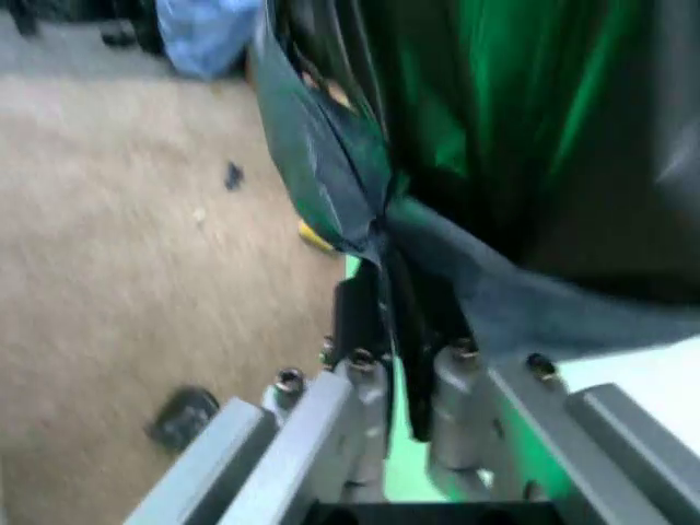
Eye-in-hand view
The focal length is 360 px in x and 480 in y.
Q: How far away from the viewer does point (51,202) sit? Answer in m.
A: It's about 0.431 m away.
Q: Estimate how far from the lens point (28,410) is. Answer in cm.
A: I'd estimate 30.7 cm.
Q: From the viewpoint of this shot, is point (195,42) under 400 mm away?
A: no
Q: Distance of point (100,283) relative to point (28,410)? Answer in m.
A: The distance is about 0.117 m.
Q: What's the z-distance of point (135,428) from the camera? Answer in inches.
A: Looks like 12.7 in.
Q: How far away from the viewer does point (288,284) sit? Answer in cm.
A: Roughly 47.9 cm from the viewpoint.
